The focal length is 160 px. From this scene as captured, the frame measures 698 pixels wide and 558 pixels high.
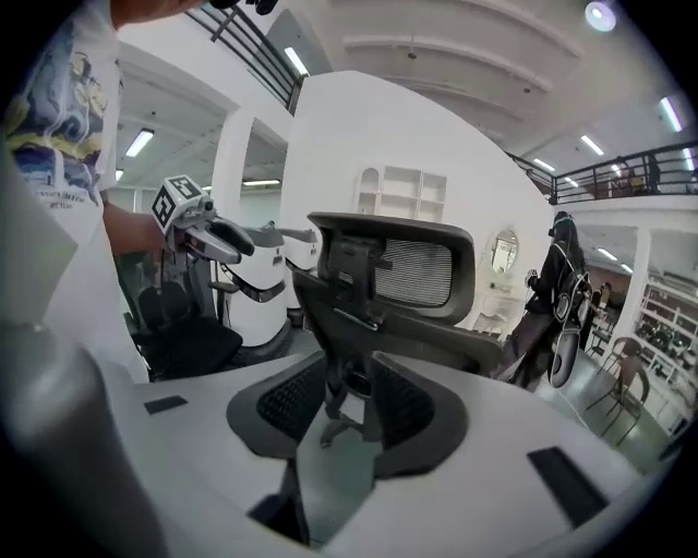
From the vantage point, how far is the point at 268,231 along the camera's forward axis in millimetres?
1050

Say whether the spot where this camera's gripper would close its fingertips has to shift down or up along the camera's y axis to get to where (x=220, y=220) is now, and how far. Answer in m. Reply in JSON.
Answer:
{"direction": "up", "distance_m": 0.155}

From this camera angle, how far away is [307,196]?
2.037 metres

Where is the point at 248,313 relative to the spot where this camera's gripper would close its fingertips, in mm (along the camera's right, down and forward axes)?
(-677, 201, 881)

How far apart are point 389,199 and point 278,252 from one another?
1.328 meters

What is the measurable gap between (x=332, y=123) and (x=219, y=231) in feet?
7.962

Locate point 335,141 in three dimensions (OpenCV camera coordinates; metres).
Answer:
(-0.192, -1.729, 1.771)

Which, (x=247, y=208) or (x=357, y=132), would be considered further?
(x=247, y=208)

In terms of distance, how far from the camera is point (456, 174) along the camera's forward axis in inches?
58.54

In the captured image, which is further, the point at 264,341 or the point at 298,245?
the point at 298,245

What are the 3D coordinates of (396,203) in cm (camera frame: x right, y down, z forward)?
(52.6, -82.6, 175.8)

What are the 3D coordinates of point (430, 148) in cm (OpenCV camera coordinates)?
(90.6, -144.0, 149.1)

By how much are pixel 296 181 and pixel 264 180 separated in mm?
2840

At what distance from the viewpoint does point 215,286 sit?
0.819 m

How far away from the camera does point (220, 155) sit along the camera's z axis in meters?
1.190

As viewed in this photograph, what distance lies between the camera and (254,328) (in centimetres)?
103.5

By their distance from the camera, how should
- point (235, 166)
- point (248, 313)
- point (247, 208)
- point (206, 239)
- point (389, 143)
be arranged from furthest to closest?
point (247, 208) → point (389, 143) → point (235, 166) → point (248, 313) → point (206, 239)

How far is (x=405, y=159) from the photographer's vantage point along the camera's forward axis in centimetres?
160.0

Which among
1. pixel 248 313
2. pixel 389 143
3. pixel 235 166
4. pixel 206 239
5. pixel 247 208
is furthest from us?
pixel 247 208

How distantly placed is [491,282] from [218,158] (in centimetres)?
317.7

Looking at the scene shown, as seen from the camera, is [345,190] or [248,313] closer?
[248,313]

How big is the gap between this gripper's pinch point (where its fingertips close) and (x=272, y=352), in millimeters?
1312

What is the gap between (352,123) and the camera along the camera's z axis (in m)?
1.655

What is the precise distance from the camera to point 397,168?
1544mm

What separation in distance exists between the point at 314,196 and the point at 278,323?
1611 millimetres

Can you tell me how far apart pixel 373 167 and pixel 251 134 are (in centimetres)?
181.9

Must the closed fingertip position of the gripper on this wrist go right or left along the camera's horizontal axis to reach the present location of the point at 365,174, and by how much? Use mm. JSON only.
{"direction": "right", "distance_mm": 176}
